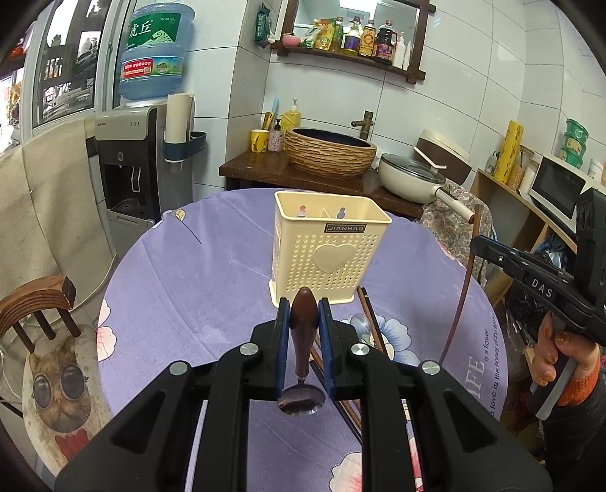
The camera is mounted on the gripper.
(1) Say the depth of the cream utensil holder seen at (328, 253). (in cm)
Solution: Estimated at 28.8 cm.
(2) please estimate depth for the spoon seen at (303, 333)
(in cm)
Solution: Somewhere near 11.7 cm.
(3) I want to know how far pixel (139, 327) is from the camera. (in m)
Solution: Somewhere near 0.250 m.
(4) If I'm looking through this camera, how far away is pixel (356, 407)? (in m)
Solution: Roughly 0.223 m from the viewpoint.
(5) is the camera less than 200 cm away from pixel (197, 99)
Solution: Yes
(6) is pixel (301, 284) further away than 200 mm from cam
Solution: Yes
